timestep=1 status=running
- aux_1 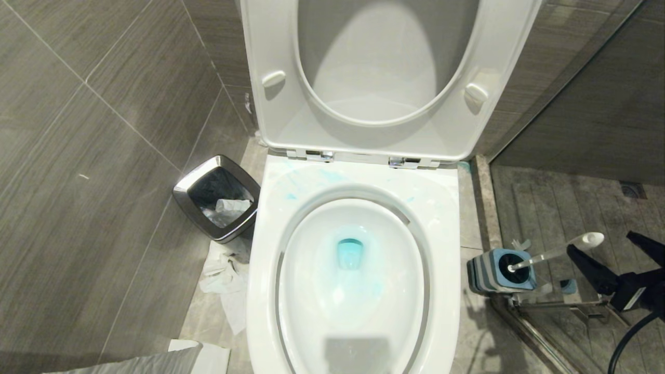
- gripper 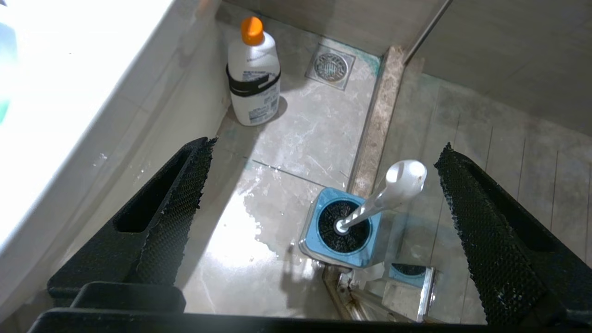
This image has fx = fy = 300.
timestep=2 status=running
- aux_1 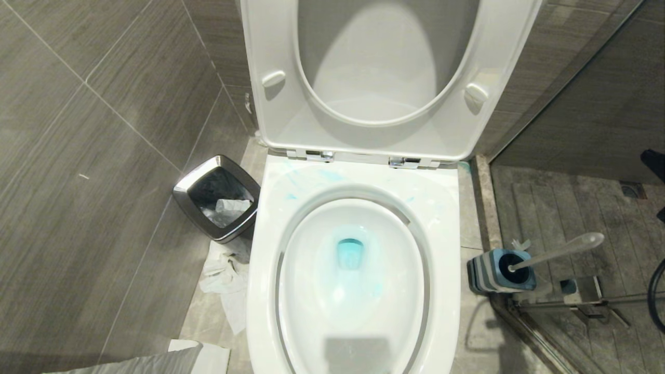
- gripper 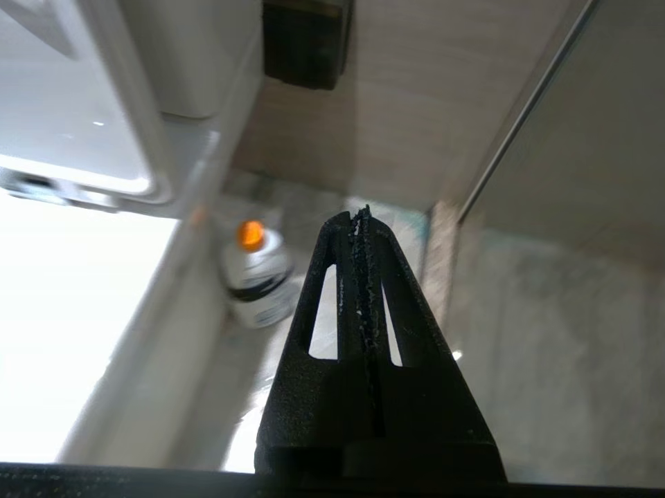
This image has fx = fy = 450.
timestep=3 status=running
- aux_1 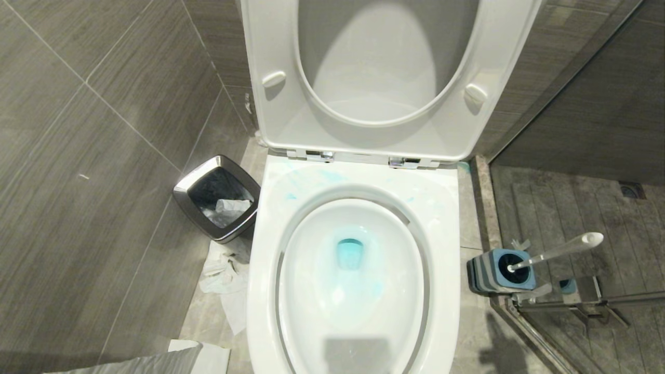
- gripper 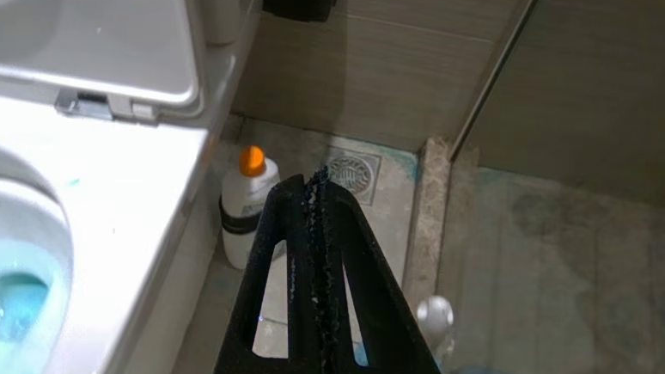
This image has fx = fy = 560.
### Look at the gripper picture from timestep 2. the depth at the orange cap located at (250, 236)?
19.8 inches

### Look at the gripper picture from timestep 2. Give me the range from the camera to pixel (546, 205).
28.2 inches

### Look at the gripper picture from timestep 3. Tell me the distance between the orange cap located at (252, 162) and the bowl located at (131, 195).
8.6 inches

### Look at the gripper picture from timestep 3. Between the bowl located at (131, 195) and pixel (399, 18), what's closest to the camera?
The bowl located at (131, 195)

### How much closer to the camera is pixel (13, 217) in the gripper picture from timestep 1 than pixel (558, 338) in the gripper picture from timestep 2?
21.5 inches

